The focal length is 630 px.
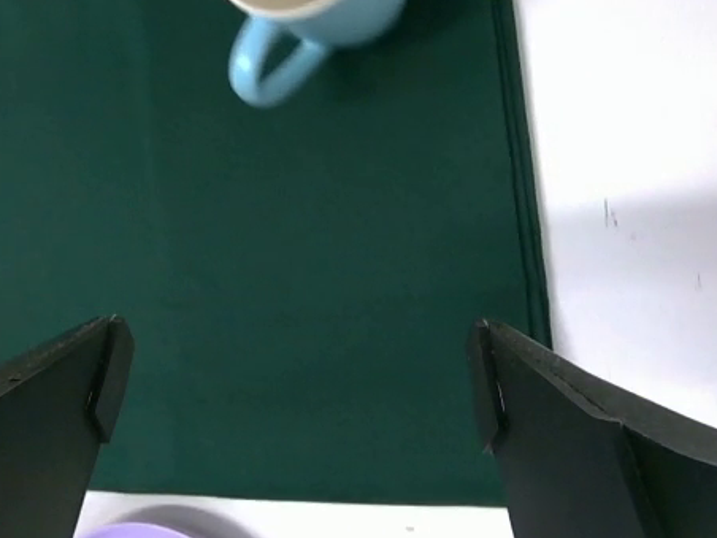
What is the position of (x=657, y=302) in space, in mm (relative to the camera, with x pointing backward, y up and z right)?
(-326, -17, 152)

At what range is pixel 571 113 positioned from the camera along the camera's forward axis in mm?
327

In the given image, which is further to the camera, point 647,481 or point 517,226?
point 517,226

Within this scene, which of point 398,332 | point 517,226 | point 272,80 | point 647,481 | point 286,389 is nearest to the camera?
point 647,481

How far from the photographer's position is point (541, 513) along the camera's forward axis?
4.36 inches

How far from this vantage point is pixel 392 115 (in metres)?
0.345

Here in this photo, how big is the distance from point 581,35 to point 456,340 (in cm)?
17.2

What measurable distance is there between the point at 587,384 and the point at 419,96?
261mm

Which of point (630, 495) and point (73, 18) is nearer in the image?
point (630, 495)

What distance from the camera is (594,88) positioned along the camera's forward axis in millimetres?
323

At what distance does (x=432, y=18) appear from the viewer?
33.3 cm

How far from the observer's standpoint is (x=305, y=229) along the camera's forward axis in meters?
0.366

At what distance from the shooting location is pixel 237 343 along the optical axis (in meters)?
0.385

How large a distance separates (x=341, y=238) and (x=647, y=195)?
162mm

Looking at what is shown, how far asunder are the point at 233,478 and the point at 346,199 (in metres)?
0.190

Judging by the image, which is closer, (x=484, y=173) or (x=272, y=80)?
(x=272, y=80)

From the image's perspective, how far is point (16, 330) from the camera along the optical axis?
431 millimetres

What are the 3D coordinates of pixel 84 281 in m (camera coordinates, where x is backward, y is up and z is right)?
(-0.411, -0.009, -0.186)

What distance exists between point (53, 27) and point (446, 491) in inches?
15.06

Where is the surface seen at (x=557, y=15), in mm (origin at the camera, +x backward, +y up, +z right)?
(-324, 132, 103)

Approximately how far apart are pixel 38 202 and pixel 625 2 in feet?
1.242

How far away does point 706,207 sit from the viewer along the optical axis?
12.41 inches

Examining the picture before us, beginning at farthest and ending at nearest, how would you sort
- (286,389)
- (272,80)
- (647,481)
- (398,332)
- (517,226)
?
(286,389), (398,332), (517,226), (272,80), (647,481)
